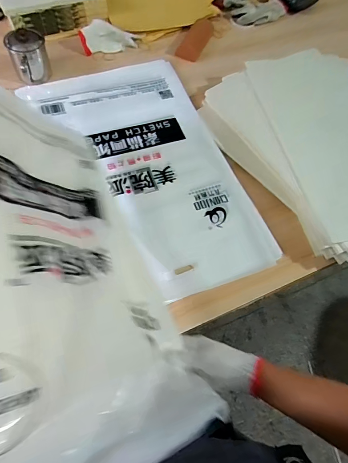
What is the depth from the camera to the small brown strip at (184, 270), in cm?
63.9
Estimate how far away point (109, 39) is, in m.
0.859
